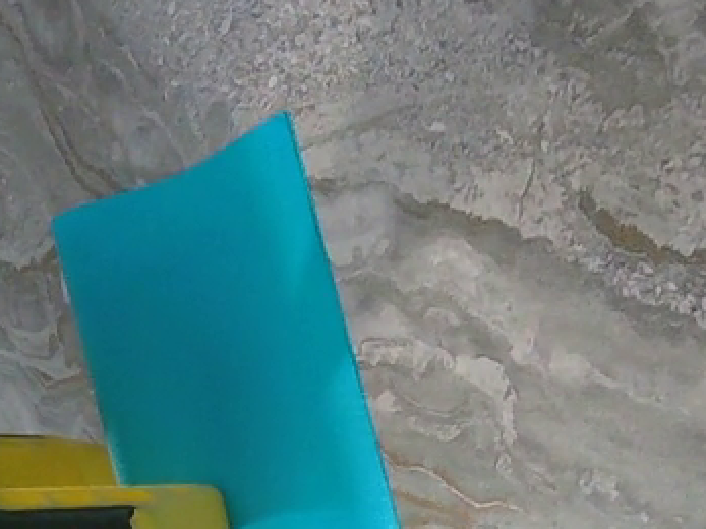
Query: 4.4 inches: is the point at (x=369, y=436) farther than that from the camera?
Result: yes
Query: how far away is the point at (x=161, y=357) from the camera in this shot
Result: Estimated at 23.0 centimeters.
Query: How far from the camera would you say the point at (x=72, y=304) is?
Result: The point at (x=72, y=304) sits about 26.8 centimeters away.
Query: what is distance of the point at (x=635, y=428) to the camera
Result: Looks like 12.7 centimeters.
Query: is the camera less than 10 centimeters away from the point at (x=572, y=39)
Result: no
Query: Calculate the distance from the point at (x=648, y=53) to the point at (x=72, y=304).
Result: Just about 20.7 centimeters.
